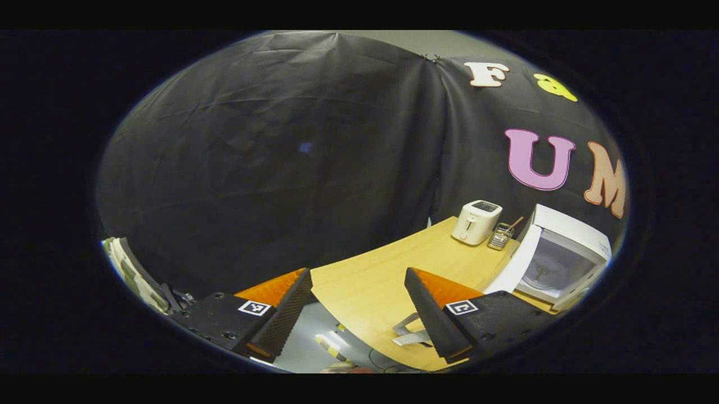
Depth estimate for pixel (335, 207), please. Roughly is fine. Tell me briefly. Close to 63 cm.
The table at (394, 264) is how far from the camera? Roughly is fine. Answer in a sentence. Its depth is about 46 cm.
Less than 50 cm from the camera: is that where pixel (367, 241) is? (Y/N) N.
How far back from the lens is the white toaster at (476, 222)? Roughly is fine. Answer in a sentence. I'd estimate 49 cm.
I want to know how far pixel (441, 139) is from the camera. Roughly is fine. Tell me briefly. About 71 cm.
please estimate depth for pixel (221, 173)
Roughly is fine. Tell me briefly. Maybe 42 cm.
